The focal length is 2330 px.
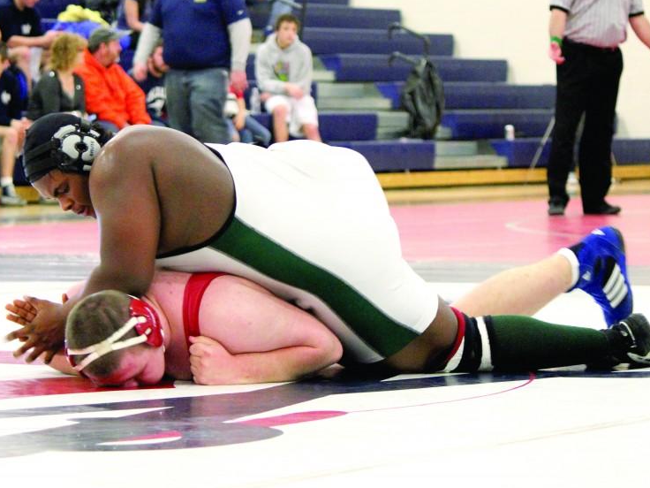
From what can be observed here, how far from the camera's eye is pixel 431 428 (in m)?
3.73

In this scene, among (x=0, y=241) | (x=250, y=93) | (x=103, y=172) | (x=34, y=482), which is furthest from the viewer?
(x=250, y=93)

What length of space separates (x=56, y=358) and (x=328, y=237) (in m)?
0.68

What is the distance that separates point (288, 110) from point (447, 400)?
15.1 meters

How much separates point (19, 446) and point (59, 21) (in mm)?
14977

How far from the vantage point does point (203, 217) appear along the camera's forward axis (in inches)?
176

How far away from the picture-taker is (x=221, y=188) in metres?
4.48

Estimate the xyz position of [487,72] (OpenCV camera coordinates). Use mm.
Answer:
(1731, -1825, 24825)

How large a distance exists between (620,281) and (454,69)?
1901cm

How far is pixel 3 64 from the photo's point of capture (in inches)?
649

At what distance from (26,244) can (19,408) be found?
274 inches

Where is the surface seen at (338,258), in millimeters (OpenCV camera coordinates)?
(26, 28, 4511)

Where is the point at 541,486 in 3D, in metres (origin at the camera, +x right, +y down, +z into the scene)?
(0.28, 0.31, 3.00)

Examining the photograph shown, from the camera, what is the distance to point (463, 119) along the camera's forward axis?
888 inches

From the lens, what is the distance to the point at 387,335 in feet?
15.3

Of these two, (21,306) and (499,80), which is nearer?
(21,306)

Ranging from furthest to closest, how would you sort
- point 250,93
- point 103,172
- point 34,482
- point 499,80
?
1. point 499,80
2. point 250,93
3. point 103,172
4. point 34,482

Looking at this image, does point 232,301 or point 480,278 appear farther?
point 480,278

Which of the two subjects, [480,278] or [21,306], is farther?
[480,278]

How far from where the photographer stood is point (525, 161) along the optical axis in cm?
2251

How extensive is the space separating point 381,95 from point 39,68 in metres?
5.89

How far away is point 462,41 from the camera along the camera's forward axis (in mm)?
25875

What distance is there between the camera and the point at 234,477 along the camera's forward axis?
3120 mm
